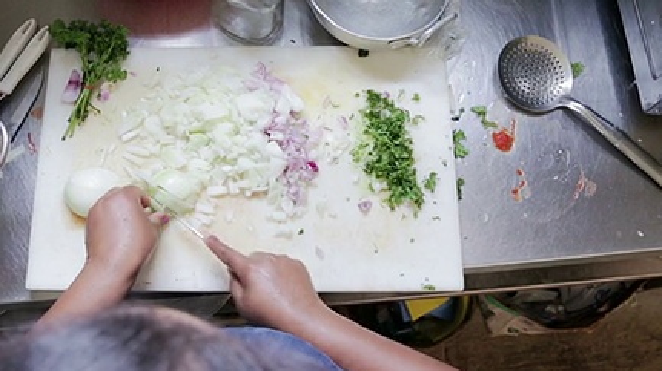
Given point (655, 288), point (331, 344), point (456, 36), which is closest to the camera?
point (331, 344)

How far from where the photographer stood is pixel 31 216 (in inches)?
40.6

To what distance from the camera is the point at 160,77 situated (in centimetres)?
108

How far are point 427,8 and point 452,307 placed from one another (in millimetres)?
755

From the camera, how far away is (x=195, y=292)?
1005 millimetres

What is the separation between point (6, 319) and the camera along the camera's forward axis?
1.16 m

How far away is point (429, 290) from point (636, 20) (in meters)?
0.49

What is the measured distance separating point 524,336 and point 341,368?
38.3 inches

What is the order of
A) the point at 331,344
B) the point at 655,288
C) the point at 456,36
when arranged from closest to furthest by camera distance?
the point at 331,344, the point at 456,36, the point at 655,288

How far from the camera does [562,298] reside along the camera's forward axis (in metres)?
1.59

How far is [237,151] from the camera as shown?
1.03 metres

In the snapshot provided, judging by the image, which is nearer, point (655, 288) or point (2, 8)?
point (2, 8)

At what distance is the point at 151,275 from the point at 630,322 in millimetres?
1270

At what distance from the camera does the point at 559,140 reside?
3.77 ft

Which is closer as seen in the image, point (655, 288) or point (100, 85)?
point (100, 85)

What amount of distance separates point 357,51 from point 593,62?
364mm

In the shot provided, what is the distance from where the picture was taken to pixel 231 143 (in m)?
1.03

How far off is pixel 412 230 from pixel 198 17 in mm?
450

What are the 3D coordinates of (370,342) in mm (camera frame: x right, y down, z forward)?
(49, 197, 972)

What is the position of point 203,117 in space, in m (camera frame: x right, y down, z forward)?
(-0.17, -0.09, 1.03)

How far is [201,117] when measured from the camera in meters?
1.04

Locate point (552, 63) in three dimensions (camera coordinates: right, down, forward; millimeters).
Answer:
(326, -181, 1158)
